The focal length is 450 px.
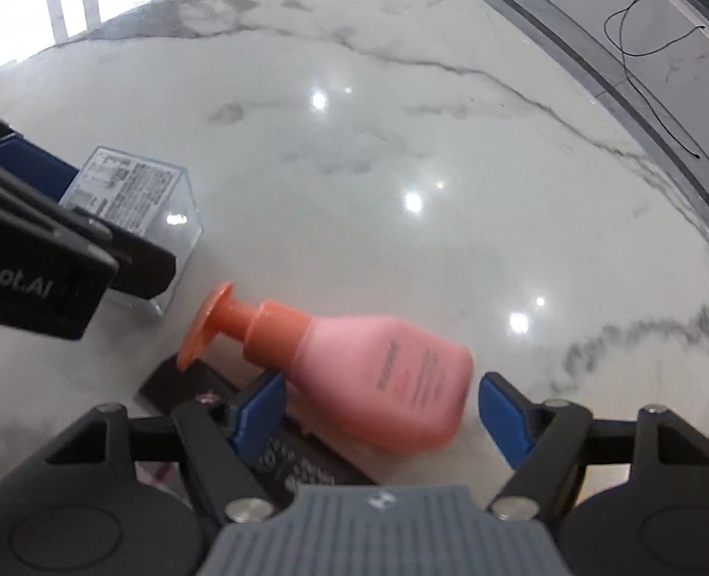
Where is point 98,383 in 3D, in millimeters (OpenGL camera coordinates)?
(-110, -41, -169)

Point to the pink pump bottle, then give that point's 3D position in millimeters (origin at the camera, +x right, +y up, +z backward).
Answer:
(372,374), at (6, -29, -153)

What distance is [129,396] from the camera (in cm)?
17.0

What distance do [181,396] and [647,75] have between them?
62.48 inches

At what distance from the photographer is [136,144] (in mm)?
218

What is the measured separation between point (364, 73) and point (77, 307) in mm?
251

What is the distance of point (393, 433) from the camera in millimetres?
150

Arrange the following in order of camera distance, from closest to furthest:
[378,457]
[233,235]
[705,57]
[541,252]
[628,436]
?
[628,436]
[378,457]
[233,235]
[541,252]
[705,57]

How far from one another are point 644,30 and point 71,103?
1.538m

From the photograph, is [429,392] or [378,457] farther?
[378,457]

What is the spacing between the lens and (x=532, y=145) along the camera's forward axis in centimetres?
28.0

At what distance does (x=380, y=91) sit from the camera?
269mm

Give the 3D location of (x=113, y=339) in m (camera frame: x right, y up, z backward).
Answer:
(-0.106, -0.023, -0.178)

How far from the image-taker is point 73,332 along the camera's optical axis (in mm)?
77

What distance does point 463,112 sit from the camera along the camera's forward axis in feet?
0.912

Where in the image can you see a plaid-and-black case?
(191, 386)

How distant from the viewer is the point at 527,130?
286 mm

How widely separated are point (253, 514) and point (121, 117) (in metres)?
0.243

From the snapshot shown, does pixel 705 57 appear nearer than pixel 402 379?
No
